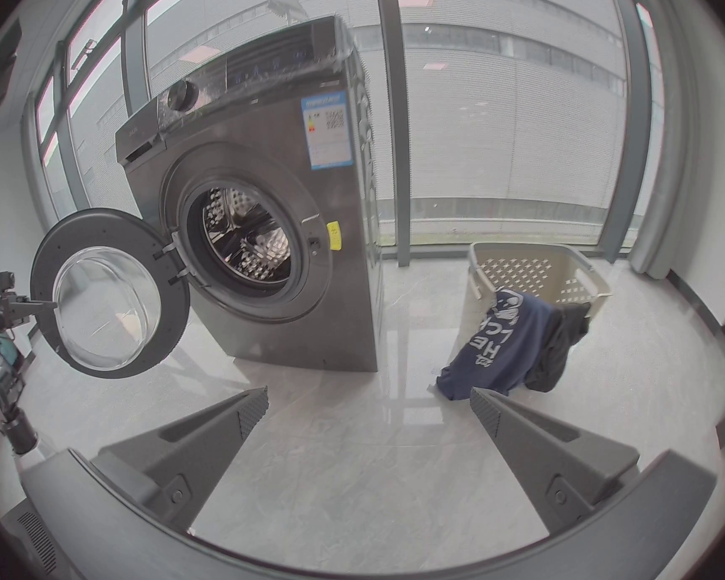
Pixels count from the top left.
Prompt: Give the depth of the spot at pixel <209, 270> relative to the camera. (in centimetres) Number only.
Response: 50.4

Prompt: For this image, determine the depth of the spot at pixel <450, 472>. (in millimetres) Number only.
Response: 424

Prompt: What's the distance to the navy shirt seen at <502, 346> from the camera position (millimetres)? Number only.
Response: 423

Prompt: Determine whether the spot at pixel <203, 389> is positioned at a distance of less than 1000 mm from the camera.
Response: yes

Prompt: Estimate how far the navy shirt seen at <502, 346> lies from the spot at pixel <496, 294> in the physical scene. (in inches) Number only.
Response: 4.8

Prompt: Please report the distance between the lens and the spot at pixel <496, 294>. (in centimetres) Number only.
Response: 40.1

